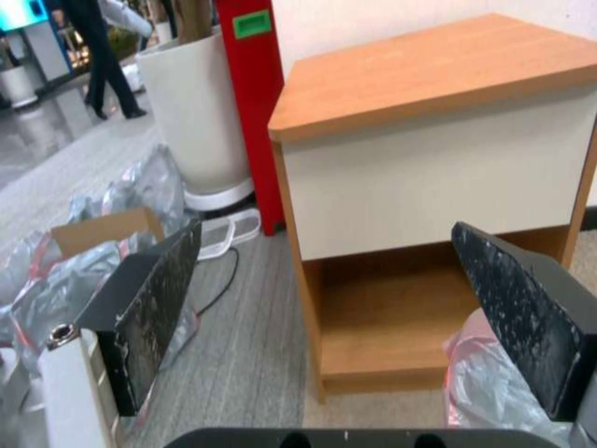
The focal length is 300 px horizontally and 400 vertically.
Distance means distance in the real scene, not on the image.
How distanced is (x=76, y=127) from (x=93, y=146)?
89.2cm

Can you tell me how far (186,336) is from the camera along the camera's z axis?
0.766 meters

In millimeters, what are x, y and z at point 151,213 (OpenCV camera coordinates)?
(-426, -23, 876)

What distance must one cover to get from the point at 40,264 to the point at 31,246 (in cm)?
6.2

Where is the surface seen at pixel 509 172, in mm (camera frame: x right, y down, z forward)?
(259, -48, 370)

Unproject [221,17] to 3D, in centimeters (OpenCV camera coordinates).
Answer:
(-20.3, -40.6, 79.1)

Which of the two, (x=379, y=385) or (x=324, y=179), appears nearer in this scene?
(x=324, y=179)

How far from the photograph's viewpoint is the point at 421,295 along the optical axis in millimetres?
650

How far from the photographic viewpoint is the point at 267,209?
1016mm

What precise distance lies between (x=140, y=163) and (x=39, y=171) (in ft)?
6.136

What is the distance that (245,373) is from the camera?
0.691 meters

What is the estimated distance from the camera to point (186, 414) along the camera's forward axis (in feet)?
2.080

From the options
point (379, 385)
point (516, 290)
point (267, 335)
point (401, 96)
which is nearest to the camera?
point (516, 290)

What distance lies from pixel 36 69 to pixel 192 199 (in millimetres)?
4883

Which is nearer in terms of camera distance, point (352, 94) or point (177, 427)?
point (352, 94)

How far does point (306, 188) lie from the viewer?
1.338ft

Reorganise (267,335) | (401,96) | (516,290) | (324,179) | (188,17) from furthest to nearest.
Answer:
(188,17) → (267,335) → (324,179) → (401,96) → (516,290)

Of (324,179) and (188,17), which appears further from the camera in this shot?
(188,17)

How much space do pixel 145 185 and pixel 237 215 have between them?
1.051 feet

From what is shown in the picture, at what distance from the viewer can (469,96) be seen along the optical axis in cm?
32.5

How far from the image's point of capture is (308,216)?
1.400ft

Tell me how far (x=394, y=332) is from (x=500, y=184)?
11.93 inches

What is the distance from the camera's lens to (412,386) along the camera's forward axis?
1.879 feet
